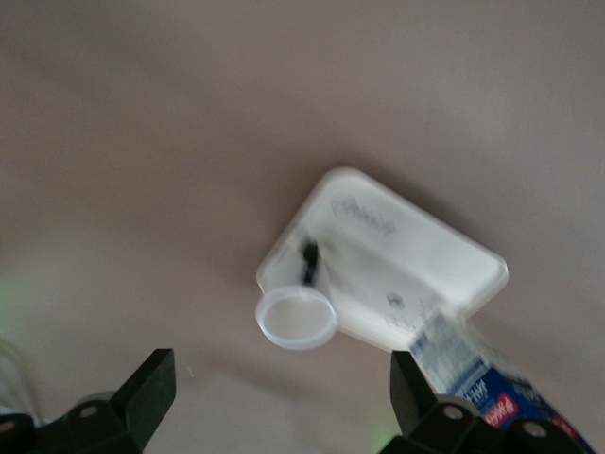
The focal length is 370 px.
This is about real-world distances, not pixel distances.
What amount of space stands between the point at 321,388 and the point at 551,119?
53.2 cm

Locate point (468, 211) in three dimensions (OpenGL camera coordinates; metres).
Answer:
(0.210, 0.025, -0.470)

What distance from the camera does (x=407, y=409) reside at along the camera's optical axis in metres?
0.124

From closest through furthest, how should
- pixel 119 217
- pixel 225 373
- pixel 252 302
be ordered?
pixel 119 217
pixel 252 302
pixel 225 373

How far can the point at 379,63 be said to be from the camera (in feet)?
1.237

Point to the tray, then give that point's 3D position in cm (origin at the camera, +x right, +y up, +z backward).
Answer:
[417,256], at (15.3, -3.5, -50.2)

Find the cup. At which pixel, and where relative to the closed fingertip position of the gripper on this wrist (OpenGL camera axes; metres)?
[296,318], offset (-0.001, -0.047, -0.295)

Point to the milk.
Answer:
(468, 369)

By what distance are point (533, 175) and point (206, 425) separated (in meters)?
0.694

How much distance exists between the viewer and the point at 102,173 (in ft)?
1.416

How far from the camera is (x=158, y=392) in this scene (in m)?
0.135

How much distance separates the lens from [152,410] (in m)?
0.130

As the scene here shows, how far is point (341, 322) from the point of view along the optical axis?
1.851 ft

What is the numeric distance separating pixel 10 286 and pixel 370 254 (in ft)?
1.667

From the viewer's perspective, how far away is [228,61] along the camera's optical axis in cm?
37.3

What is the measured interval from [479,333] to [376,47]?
0.461 m

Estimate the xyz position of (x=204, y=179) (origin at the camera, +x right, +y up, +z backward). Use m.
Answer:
(-0.121, 0.062, -0.439)

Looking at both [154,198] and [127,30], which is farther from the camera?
[154,198]

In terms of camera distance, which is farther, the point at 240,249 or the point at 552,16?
the point at 240,249

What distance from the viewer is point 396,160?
43.2 centimetres
